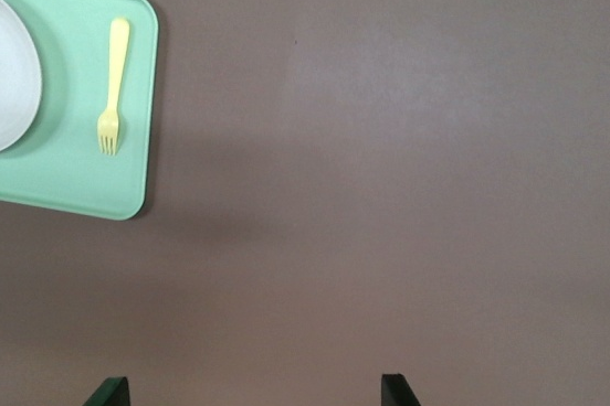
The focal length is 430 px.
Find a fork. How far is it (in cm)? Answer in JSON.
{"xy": [108, 121], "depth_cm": 51.1}
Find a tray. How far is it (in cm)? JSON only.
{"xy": [54, 169], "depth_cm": 53.6}
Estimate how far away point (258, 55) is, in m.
0.488
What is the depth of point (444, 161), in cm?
50.5
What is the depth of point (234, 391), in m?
0.604
